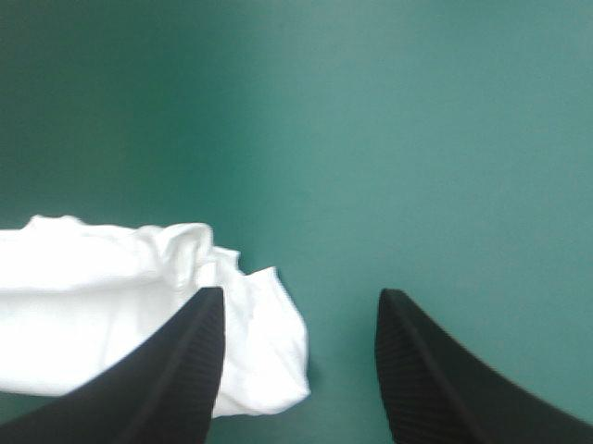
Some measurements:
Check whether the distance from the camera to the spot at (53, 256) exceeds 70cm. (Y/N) N
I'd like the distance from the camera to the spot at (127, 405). 6.8cm
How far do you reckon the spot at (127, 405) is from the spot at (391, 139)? 29.8cm
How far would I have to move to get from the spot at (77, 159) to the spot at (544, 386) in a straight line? 38.5cm
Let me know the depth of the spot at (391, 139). 34.0cm
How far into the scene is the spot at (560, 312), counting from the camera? 28.6cm
